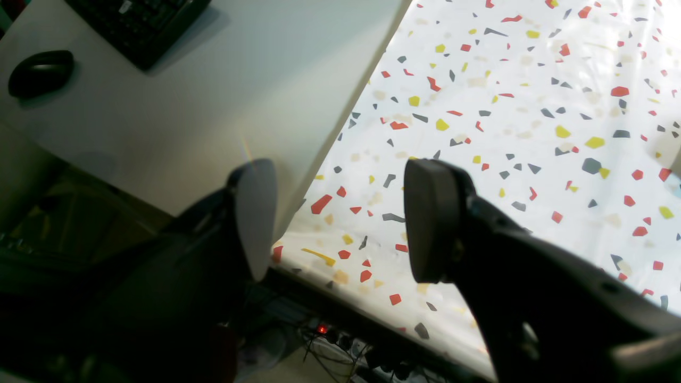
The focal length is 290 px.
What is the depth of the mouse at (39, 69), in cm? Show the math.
Real size ~ 5.3 cm
Endpoints: (34, 55), (47, 93)
Apparent size = sqrt((47 - 34)**2 + (93 - 55)**2) = 40 px
Distance from the camera = focal length * real size / apparent size = 290 * 5.3 / 40 = 38.4 cm
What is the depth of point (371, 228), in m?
0.246
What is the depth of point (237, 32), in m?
0.369
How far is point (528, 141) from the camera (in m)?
0.254
